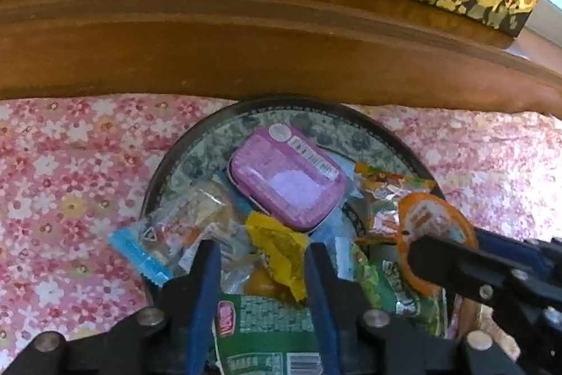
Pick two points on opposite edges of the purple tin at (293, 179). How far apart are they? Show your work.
Physical size ≈ 5.9 cm
Opposite edges: (243, 142), (334, 209)
Size in the image = √((334 - 243)² + (209 - 142)²) = 113 px
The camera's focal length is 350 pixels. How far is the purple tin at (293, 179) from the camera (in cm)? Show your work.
Distance from the camera = focal length · physical size / size in the image = 350 · 5.9 / 113 = 18.3 cm
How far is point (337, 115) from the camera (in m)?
0.21
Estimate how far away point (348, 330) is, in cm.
7.5
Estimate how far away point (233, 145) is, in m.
0.20
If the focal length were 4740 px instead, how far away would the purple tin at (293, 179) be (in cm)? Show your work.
Distance from the camera = focal length · physical size / size in the image = 4740 · 5.9 / 113 = 247.5 cm
